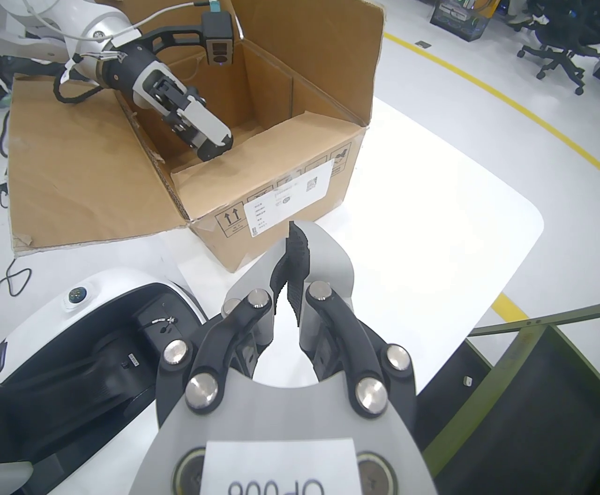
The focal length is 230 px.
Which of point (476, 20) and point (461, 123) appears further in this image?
point (476, 20)

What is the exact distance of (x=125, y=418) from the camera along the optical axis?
1.891 ft

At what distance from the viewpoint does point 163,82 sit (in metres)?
0.213

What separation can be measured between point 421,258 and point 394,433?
36.4 cm

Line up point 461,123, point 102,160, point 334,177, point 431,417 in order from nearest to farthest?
point 102,160, point 334,177, point 431,417, point 461,123

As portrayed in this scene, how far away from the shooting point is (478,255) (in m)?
0.357

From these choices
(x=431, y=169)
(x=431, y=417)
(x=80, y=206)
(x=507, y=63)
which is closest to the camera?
(x=80, y=206)

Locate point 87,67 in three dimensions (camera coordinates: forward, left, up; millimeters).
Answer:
(216, 212, 187)

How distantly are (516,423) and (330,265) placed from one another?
0.629m

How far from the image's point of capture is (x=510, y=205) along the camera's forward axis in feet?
1.292

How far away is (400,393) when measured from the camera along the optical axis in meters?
0.061

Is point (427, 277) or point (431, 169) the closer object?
point (427, 277)

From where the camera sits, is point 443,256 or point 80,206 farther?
point 443,256

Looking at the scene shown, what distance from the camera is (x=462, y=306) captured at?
1.070 feet

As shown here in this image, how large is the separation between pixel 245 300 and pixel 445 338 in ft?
1.140

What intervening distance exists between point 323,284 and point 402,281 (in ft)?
1.010

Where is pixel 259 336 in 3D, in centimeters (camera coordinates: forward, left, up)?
(8.7, 1.2, -3.6)

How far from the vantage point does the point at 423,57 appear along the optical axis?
1.667 meters

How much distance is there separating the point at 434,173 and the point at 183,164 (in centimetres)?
51.1

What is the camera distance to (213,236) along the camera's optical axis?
254 mm

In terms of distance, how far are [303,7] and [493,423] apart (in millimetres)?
750

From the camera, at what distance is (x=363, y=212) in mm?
397

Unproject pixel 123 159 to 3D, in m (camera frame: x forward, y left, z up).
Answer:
(0.225, 0.170, 0.087)
